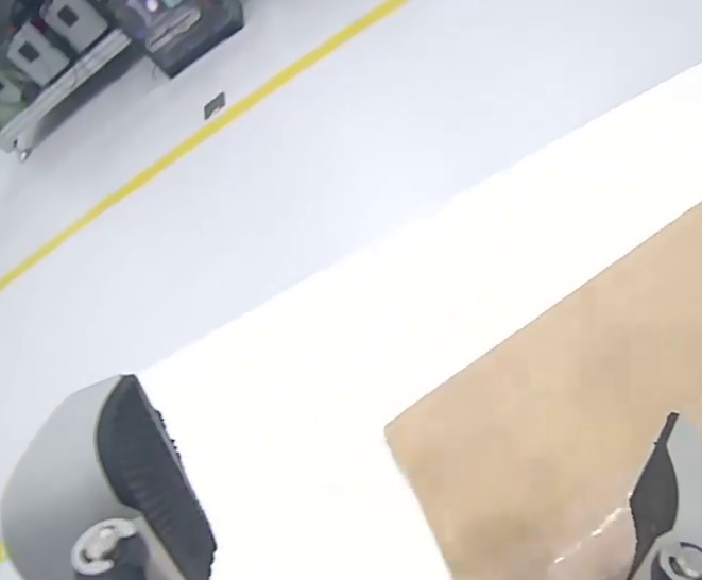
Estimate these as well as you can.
1. Where along the depth axis is the point at (307, 168), counting from the camera in feet?
6.0 ft
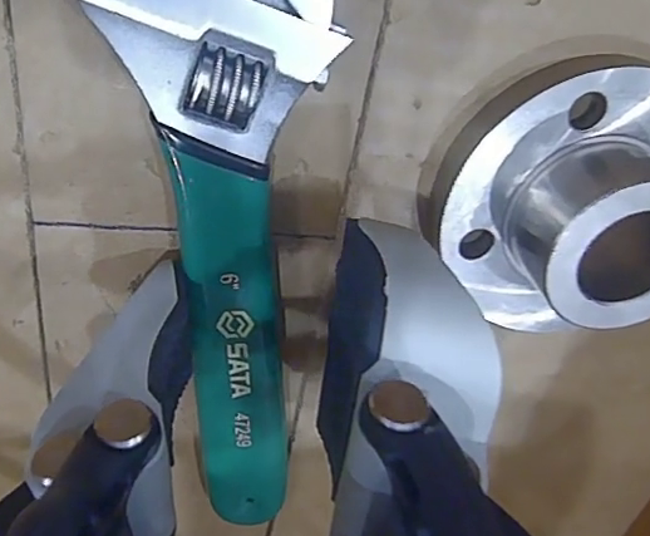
2. Where along the depth axis is the point at (488, 74), counting from the camera in feet?
0.4 ft
